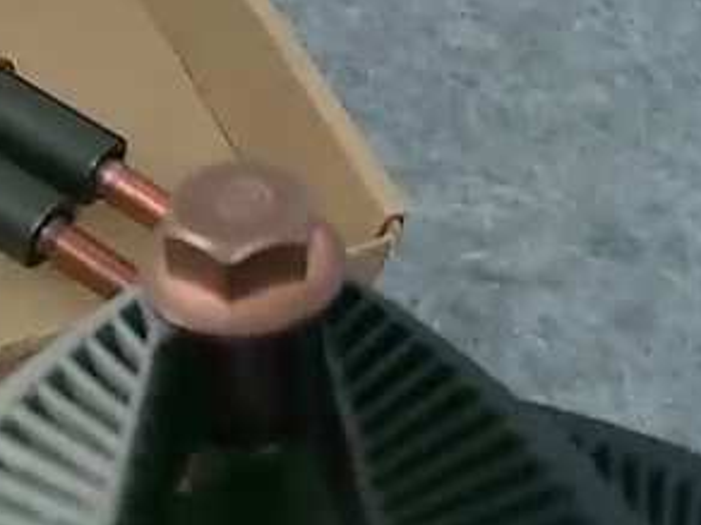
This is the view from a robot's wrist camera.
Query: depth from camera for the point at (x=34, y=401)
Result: 10.8cm
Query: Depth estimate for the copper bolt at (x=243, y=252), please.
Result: 11.5cm
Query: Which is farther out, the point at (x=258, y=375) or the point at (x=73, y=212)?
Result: the point at (x=73, y=212)
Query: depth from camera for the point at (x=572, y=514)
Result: 9.2cm
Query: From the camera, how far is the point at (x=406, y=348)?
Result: 11.3cm
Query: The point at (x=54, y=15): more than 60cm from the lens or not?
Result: no
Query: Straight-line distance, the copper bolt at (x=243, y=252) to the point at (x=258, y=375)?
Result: 1.4cm
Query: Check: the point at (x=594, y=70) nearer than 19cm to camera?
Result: no
